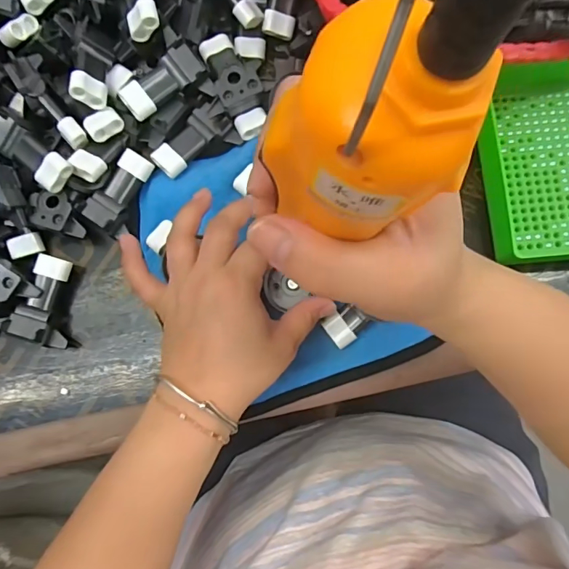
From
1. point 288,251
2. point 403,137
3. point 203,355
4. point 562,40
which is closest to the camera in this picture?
point 403,137

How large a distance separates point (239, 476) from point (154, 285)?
0.703ft

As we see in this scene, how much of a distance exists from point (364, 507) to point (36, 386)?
0.831 ft

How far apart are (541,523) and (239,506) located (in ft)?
0.73

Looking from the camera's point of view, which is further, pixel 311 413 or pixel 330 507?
pixel 311 413

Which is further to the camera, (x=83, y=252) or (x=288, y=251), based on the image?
(x=83, y=252)

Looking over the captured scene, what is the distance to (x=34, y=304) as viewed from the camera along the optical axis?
1.096ft

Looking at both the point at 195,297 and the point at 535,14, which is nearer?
the point at 195,297

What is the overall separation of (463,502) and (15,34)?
0.46m

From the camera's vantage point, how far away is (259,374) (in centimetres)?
26.4

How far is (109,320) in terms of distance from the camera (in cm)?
34.9

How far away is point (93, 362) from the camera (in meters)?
0.34

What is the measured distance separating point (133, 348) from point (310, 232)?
24.8 cm

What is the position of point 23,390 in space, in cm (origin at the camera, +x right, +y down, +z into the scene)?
(-19.5, 7.9, 34.0)

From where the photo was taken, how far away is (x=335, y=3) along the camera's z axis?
278mm

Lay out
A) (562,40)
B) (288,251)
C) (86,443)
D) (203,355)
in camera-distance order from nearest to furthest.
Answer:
(288,251)
(203,355)
(562,40)
(86,443)

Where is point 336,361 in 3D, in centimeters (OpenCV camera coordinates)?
(3.8, 5.6, 33.1)

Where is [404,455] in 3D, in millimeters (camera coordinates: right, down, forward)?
(91, 131, 347)

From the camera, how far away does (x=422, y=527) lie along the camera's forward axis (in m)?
0.28

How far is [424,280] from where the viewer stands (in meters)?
0.15

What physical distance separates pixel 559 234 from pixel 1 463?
0.44m

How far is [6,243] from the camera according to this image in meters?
0.34

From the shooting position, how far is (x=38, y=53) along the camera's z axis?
32.1 cm
